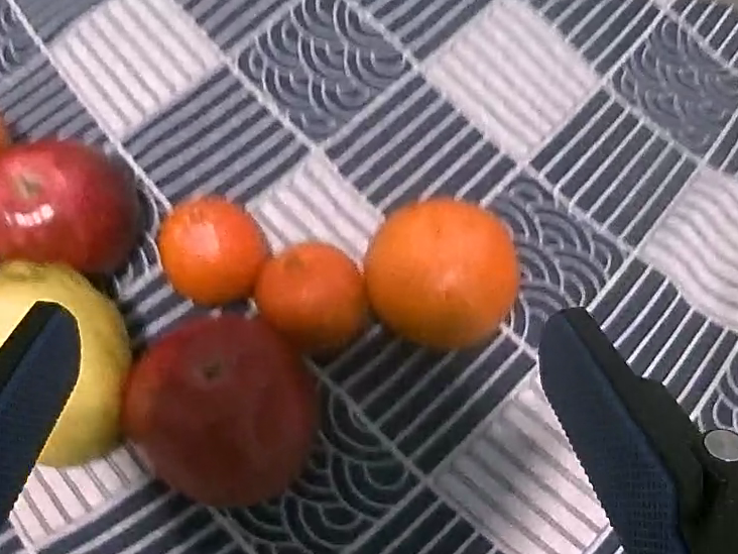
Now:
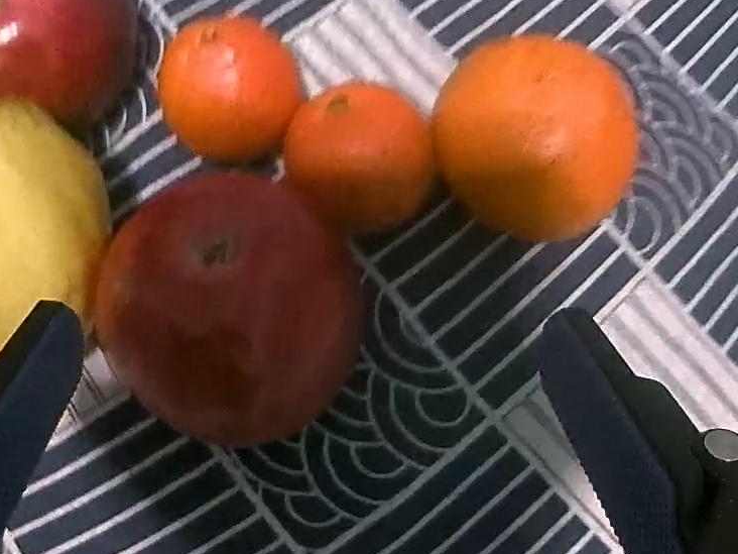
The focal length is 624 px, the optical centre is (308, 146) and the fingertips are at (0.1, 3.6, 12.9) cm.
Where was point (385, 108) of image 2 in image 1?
[328, 261]
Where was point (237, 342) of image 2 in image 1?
[230, 432]
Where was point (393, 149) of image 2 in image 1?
[335, 290]
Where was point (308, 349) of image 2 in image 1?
[282, 435]
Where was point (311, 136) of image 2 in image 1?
[274, 284]
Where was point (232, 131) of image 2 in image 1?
[216, 283]
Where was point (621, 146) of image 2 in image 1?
[508, 275]
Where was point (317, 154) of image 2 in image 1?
[279, 297]
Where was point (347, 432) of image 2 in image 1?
[315, 497]
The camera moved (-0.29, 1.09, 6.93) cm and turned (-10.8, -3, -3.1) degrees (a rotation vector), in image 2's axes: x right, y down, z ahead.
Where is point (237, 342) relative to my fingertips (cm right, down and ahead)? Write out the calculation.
In image 1: (230, 432)
Lens distortion: too large to triangulate
Depth: about 13.1 cm
Right of the camera: about -1.5 cm
Down from the camera: about 4.3 cm
From the fingertips = (right, down, depth) - fingertips = (-1.5, 4.3, 13.1) - (0.1, 3.6, 12.9) = (-1.6, 0.7, 0.2) cm
Between the fingers? yes
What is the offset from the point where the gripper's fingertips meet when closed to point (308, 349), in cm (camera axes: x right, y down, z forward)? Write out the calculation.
In image 1: (282, 435)
Lens distortion: too large to triangulate
Depth: about 13.5 cm
Right of the camera: about 0.0 cm
Down from the camera: about 4.6 cm
From the fingertips = (right, down, depth) - fingertips = (0.0, 4.6, 13.5) - (0.1, 3.6, 12.9) = (-0.1, 1.0, 0.6) cm
Between the fingers? maybe
